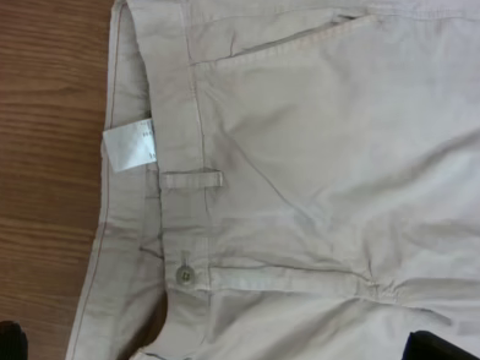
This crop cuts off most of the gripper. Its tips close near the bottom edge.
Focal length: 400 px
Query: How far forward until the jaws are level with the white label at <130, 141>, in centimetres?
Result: About 26.8 cm.
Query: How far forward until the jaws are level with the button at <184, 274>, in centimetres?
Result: About 23.1 cm.
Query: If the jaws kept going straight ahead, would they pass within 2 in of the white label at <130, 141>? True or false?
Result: False.
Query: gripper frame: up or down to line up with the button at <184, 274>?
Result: Down.
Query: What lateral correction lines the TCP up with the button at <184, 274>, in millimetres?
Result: 30 mm to the left.
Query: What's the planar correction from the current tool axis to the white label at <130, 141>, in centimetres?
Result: 7.6 cm to the left, then 3.2 cm down.
